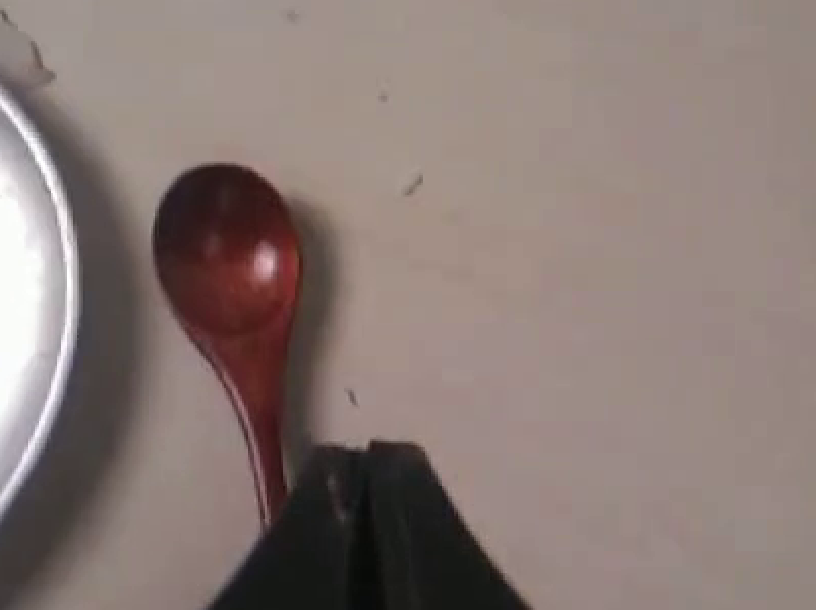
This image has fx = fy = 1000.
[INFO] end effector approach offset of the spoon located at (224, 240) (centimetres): 16
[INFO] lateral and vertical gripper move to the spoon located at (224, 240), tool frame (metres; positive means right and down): [-0.04, 0.02]
